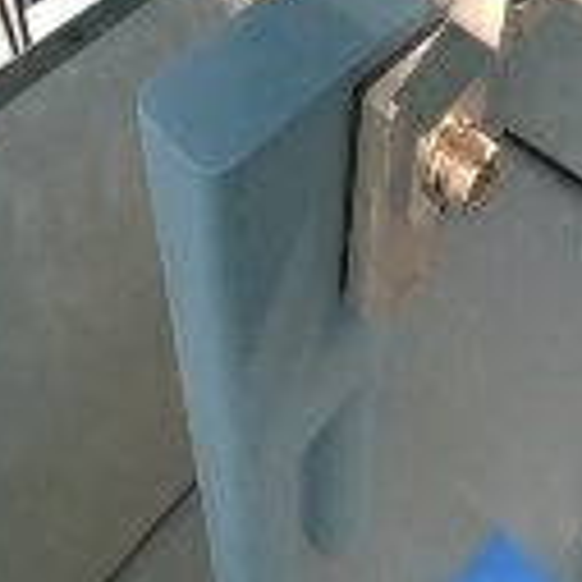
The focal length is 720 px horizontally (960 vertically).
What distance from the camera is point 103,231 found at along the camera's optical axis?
1.444 ft

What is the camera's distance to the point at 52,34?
43.5 cm

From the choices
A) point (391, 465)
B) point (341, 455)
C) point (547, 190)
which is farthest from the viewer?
point (547, 190)

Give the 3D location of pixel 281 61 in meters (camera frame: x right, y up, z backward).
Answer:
(-0.002, 0.029, -0.124)

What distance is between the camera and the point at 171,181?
0.123m

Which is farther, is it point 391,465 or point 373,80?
point 391,465

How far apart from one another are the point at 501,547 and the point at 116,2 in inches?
13.27

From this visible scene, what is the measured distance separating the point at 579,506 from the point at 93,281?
0.326m

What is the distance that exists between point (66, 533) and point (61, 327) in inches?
3.62

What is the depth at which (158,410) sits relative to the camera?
0.454 m

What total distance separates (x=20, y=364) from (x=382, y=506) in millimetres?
233

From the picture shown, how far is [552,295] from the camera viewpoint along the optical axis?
553mm

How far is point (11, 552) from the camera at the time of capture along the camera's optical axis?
15.76 inches

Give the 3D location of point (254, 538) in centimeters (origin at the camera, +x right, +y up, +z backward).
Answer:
(-1.0, -5.0, -19.0)

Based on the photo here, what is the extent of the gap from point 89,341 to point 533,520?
0.957 feet

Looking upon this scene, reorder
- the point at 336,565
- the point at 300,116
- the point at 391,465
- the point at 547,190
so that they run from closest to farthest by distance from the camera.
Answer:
the point at 300,116 → the point at 336,565 → the point at 391,465 → the point at 547,190

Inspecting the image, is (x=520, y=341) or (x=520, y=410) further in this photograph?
(x=520, y=341)

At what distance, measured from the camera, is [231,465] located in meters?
0.167

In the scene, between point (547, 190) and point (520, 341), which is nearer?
point (520, 341)

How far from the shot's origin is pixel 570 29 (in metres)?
0.620

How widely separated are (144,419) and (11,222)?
0.118 m

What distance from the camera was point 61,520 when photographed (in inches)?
16.43

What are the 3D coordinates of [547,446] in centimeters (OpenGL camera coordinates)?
(17.4, -8.0, -48.2)
